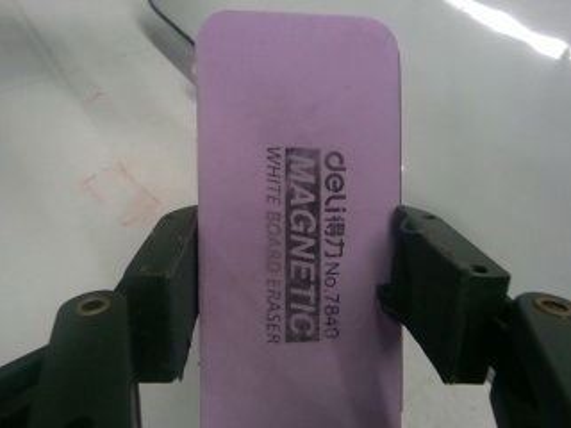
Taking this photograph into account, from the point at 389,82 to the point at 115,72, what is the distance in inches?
10.47

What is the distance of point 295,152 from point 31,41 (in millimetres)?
331

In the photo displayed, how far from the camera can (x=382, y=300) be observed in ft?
0.289

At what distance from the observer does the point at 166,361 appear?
6.9cm

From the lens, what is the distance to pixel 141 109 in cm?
26.6

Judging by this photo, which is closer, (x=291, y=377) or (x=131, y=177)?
(x=291, y=377)

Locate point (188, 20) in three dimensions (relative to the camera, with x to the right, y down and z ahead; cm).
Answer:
(-7.0, -14.0, 27.5)

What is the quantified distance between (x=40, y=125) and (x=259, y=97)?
231 millimetres

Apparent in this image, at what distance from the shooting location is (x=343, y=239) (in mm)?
86

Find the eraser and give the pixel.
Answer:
(298, 161)

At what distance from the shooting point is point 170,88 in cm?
28.3

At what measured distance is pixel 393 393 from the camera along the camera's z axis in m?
0.090

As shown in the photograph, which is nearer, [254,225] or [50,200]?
[254,225]

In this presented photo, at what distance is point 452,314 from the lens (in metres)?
0.069

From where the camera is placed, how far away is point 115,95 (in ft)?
0.896

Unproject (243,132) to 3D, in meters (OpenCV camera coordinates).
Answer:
(-0.009, -0.017, 0.083)

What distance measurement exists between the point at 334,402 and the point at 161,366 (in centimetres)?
4.0
